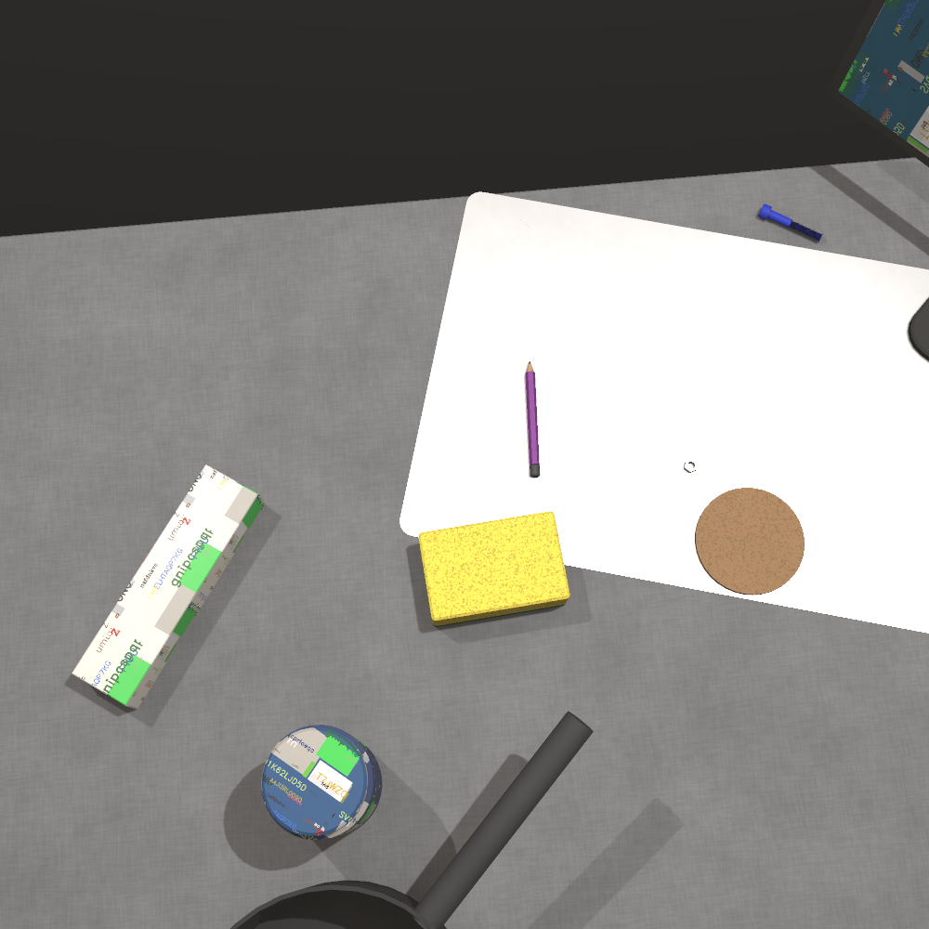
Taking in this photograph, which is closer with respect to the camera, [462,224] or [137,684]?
[137,684]

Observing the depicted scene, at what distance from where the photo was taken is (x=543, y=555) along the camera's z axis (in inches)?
38.17

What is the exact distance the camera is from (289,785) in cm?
83.7

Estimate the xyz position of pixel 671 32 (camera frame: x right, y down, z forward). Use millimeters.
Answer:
(227, -475, 1362)

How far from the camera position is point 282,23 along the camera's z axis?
1.28m

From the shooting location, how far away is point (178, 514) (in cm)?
98.0

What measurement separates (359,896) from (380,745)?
0.11 m

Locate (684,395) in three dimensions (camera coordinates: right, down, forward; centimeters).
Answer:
(18.5, -5.8, 104.5)

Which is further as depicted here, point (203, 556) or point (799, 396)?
point (799, 396)

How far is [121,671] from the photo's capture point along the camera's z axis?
3.107ft

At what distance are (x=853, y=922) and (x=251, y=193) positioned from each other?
1131 millimetres

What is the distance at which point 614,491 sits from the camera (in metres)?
1.02

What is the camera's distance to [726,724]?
3.193 ft

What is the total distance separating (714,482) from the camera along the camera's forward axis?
3.363 ft

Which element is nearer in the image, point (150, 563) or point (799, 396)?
point (150, 563)

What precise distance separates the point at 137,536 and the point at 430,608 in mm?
252

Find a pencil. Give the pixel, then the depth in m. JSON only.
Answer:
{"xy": [532, 422], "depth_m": 1.031}

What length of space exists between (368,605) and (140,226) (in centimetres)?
39.3

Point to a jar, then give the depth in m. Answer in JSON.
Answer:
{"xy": [320, 782], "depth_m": 0.838}
